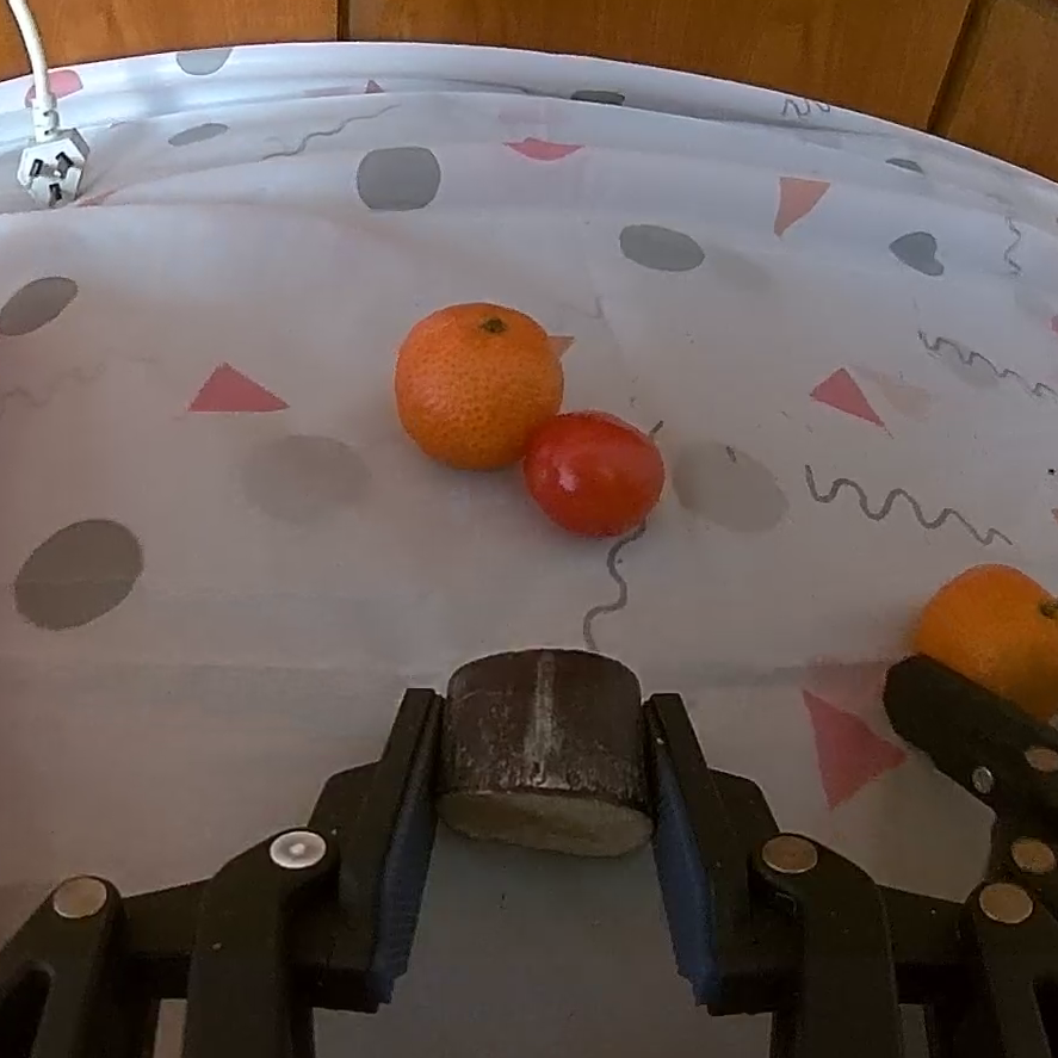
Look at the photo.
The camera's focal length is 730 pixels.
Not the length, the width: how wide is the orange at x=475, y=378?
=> 3.7 cm.
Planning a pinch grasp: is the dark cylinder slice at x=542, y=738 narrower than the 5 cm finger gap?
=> Yes.
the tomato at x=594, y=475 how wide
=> 3.0 cm.
